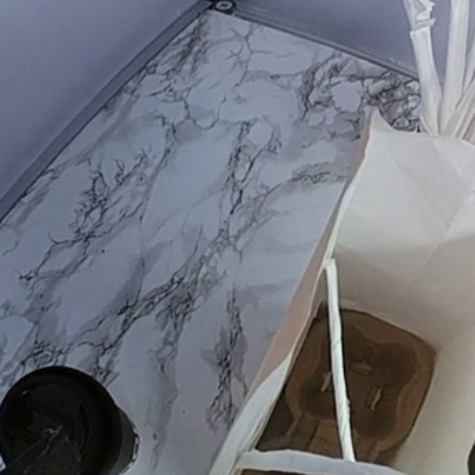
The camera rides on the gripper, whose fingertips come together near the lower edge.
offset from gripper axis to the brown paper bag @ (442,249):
0.091 m to the right / 0.025 m down.
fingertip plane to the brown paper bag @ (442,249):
0.146 m.
